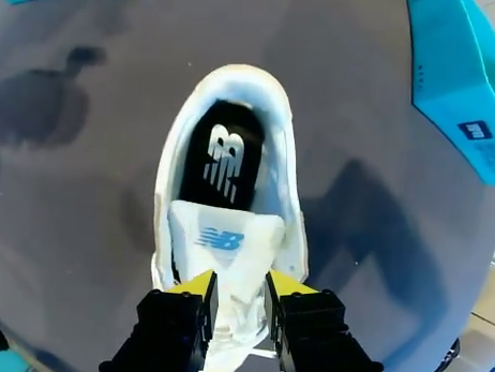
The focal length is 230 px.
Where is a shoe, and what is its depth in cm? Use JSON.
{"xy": [228, 217], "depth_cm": 12.0}
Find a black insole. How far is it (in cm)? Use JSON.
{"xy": [225, 144], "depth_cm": 17.4}
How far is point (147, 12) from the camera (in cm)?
19.1
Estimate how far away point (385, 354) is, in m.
0.28
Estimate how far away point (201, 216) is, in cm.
12.1
